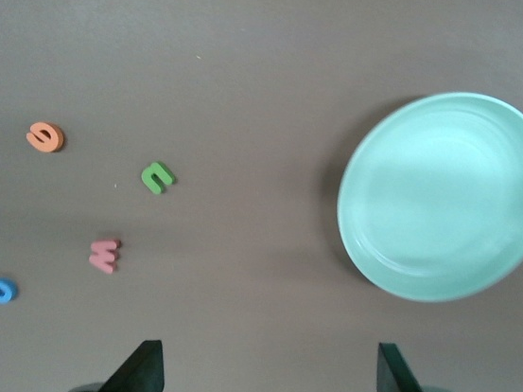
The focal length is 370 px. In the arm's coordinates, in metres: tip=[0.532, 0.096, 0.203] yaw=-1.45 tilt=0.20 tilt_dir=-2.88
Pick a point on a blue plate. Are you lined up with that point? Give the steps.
Blue plate: pixel (444, 202)
Spot straight below the gripper: (277, 214)
Error right in the picture ≈ 0.162 m
Error up in the picture ≈ 0.010 m
Picture right, in the arm's axes = (cos(yaw), sin(yaw)) = (cos(-1.45), sin(-1.45)) = (0.121, -0.993)
Picture up, in the arm's axes = (-sin(yaw), cos(yaw)) = (0.993, 0.121)
Move = error right · picture right + error up · picture up = 0.162 · (0.121, -0.993) + 0.010 · (0.993, 0.121) = (0.030, -0.160) m
Target = tip + move = (0.532, 0.096) + (0.030, -0.160) = (0.562, -0.064) m
Length of the move = √(0.030² + (-0.160)²) = 0.163 m
Lined up (within 0.02 m)? 0.163 ≥ 0.02, so no
